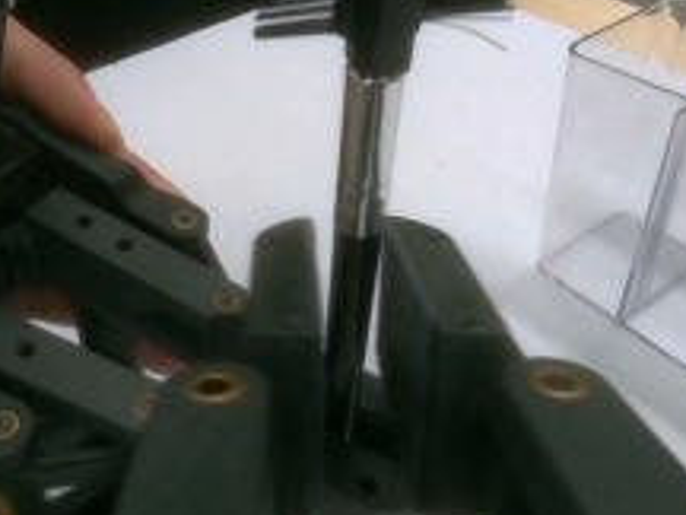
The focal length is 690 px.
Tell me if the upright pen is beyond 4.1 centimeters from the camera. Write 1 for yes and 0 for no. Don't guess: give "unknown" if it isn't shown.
1

